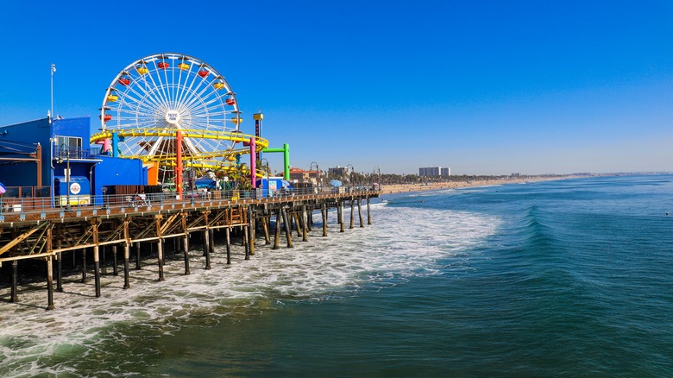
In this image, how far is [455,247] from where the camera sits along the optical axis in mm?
32875

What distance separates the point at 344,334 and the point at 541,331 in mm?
6822

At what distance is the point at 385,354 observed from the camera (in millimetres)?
13156

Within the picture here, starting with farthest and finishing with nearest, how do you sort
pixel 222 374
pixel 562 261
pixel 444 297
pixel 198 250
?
pixel 198 250 → pixel 562 261 → pixel 444 297 → pixel 222 374

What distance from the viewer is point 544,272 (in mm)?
23188

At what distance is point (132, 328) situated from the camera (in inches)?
615

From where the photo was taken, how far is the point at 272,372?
39.9 ft

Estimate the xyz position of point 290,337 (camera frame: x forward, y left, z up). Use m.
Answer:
(14.64, 1.58, -5.09)

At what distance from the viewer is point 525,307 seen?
17.4 meters

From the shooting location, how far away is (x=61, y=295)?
20.0m

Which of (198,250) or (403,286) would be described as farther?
(198,250)

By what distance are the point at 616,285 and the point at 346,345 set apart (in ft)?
47.8

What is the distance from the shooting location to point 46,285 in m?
22.1

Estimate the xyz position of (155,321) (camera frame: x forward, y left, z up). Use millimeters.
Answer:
(16297, 6878, -5040)

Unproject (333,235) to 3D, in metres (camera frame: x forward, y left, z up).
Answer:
(41.72, 0.29, -4.50)

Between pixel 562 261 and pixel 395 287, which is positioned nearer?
pixel 395 287

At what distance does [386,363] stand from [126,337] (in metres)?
8.99

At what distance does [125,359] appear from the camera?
42.9 ft

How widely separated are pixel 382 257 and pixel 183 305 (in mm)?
14539

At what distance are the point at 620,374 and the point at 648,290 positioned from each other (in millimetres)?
9802

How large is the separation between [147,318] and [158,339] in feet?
7.69

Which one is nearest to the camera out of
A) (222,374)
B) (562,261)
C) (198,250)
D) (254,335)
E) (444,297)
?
(222,374)

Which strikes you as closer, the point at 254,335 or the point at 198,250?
the point at 254,335
